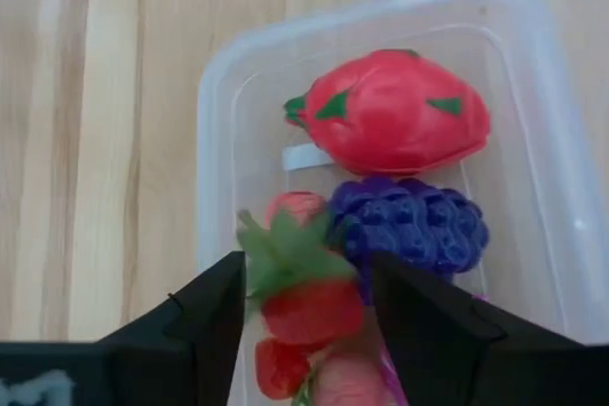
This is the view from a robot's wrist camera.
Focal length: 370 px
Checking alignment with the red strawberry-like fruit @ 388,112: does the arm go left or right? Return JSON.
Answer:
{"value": "right"}
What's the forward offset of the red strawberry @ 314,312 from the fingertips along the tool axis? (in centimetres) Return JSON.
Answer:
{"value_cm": 0.7}
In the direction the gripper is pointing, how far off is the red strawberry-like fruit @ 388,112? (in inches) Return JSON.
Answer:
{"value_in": 1.4}
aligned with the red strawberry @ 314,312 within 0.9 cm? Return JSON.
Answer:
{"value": false}
